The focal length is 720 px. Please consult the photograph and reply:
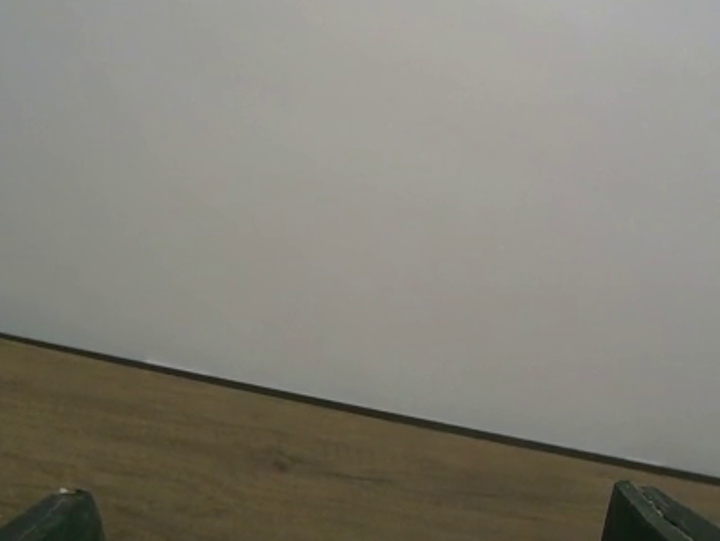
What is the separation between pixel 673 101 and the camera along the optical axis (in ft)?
2.06

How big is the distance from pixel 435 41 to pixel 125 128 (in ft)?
0.87

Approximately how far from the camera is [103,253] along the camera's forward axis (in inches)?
25.27

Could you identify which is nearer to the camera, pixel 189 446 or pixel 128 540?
pixel 128 540

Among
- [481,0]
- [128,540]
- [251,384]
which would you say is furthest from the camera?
[251,384]

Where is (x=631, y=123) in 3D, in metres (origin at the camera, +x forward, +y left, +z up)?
(0.632, -0.239, 0.130)

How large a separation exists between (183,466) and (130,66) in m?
0.33

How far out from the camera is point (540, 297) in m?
0.71

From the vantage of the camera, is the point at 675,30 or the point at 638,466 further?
the point at 638,466

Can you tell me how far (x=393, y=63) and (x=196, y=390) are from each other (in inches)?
13.50

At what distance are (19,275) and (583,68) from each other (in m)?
0.53

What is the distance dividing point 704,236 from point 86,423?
1.936ft

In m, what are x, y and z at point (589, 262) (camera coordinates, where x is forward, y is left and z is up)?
(0.694, -0.221, 0.008)

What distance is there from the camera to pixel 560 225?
0.67 m

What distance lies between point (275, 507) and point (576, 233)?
36.9 centimetres

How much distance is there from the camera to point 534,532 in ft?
2.10

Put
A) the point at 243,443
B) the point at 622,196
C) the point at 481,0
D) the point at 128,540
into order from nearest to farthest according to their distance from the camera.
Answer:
1. the point at 128,540
2. the point at 481,0
3. the point at 243,443
4. the point at 622,196

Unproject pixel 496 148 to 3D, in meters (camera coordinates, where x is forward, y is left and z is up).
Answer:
(0.631, -0.119, 0.107)

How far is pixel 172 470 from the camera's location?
56.9cm

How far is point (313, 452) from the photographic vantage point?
0.64m

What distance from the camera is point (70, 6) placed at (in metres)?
0.55

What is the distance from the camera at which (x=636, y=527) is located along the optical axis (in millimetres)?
85

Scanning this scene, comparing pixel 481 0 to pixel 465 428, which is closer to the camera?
pixel 481 0
